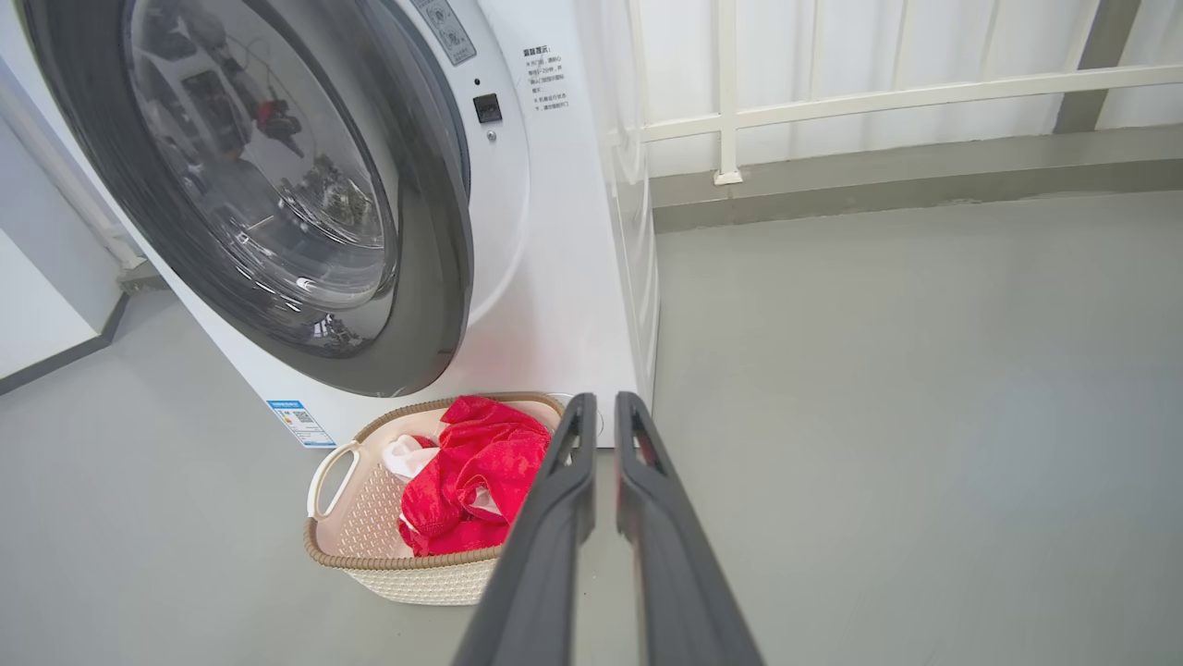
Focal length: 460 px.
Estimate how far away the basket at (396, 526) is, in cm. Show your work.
Real size ≈ 22.9 cm
Edges: (364, 427), (421, 603)
Size in the image = √((421 − 364)² + (603 − 427)²) = 185 px
Distance = focal length × real size / size in the image = 460 × 22.9 / 185 = 56.9 cm
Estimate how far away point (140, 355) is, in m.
1.253
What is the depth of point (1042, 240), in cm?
81.3
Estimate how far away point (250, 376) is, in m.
0.691
